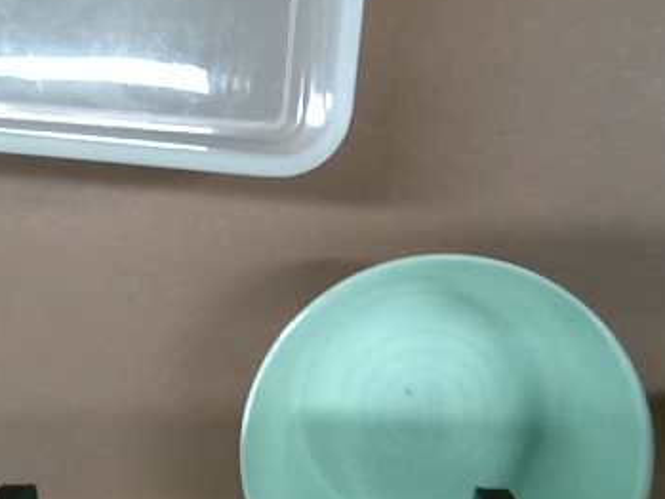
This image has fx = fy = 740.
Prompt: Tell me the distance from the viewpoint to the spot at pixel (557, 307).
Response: I'd say 0.227m.

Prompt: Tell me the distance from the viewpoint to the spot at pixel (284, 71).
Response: I'd say 0.246m.

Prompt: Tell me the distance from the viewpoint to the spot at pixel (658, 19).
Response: I'd say 0.250m.

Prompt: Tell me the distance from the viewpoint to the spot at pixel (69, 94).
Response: I'd say 0.243m.

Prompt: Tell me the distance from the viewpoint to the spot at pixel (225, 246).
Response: I'd say 0.251m.

